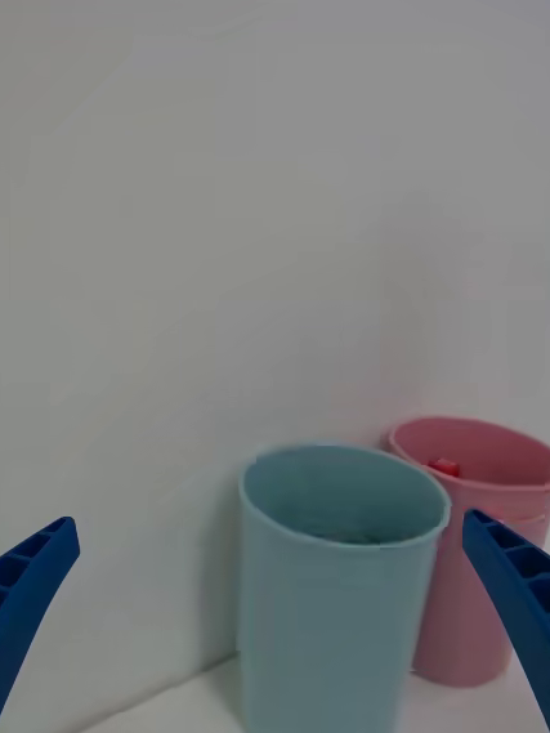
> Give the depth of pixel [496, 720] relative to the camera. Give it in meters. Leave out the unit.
0.416
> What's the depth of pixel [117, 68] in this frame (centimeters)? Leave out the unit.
30.8
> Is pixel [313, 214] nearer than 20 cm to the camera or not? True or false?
False.
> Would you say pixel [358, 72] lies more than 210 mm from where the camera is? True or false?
True.
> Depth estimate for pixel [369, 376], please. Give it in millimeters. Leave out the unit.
482
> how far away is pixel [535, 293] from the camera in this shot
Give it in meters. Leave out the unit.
0.619
